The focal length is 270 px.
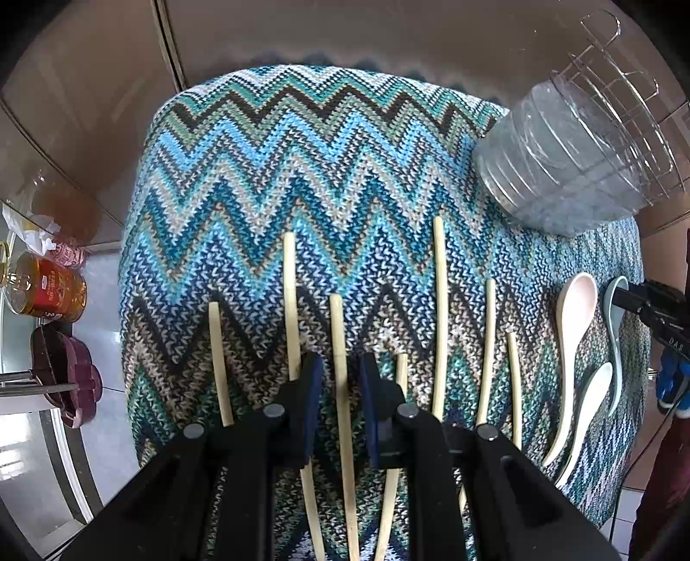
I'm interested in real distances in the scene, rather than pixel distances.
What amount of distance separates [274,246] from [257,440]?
0.298 ft

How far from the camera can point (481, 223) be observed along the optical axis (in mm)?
150

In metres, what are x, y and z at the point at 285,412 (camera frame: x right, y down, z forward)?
(-0.017, 0.038, 0.075)

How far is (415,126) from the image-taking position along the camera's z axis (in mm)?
159

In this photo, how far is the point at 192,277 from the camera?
11.1 centimetres

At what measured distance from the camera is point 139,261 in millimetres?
102

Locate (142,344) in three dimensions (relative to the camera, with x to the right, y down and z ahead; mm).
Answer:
(-93, 25, 96)

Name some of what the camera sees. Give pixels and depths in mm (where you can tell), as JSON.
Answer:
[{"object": "zigzag cloth", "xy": [301, 172], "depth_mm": 137}, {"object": "oil bottle", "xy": [47, 289]}, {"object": "dark purple dish", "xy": [69, 370]}, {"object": "holder", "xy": [569, 172]}]

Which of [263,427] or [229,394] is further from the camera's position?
[229,394]

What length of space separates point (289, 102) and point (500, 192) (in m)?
0.155

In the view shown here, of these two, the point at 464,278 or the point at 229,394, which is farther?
the point at 464,278

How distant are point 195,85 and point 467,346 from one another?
0.961ft

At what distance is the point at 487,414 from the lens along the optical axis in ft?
0.419

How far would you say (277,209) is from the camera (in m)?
0.130

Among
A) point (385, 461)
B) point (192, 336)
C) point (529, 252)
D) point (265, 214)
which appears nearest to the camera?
point (385, 461)

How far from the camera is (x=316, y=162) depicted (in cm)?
14.0

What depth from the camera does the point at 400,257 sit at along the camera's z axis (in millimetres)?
136

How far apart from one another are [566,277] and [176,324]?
0.265 m
